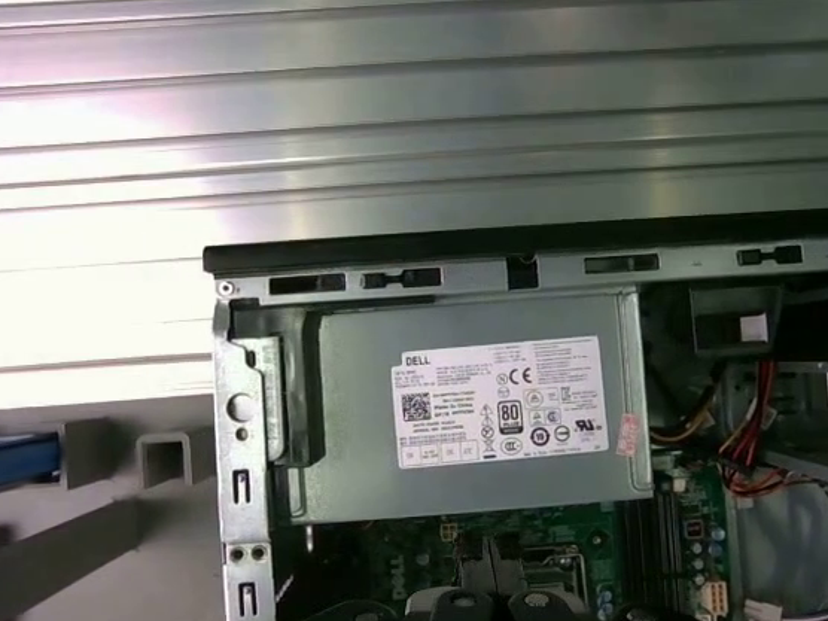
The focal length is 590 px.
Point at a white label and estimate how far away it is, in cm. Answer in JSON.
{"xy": [498, 401], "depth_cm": 21.5}
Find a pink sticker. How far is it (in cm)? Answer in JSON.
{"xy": [627, 438], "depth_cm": 21.6}
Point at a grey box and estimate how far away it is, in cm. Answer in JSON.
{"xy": [335, 471], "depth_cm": 21.3}
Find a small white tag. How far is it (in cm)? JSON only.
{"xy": [746, 328], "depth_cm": 22.3}
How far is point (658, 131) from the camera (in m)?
0.382
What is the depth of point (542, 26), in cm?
38.3
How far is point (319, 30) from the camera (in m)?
0.380
